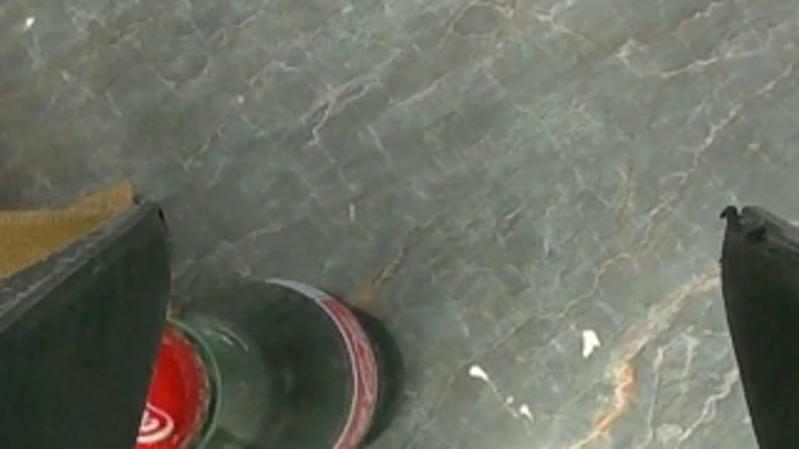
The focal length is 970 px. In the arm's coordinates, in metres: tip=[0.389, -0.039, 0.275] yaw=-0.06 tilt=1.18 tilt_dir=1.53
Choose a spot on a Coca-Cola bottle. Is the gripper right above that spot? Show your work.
Coca-Cola bottle: pixel (274, 380)
Spot straight below the gripper: (479, 353)
Offset right in the picture ≈ -0.042 m
Offset up in the picture ≈ -0.019 m
Picture right, in the arm's axes = (cos(yaw), sin(yaw)) = (cos(-0.06), sin(-0.06)) = (0.998, -0.060)
Picture up, in the arm's axes = (-sin(yaw), cos(yaw)) = (0.060, 0.998)
Move = offset right × picture right + offset up × picture up = -0.042 × (0.998, -0.060) + (-0.019) × (0.060, 0.998) = (-0.043, -0.016) m
Goal = tip + move = (0.389, -0.039) + (-0.043, -0.016) = (0.346, -0.055) m
Length of the move = √((-0.043)² + (-0.016)²) = 0.046 m
Lined up (within 0.02 m)? 0.046 ≥ 0.02, so no
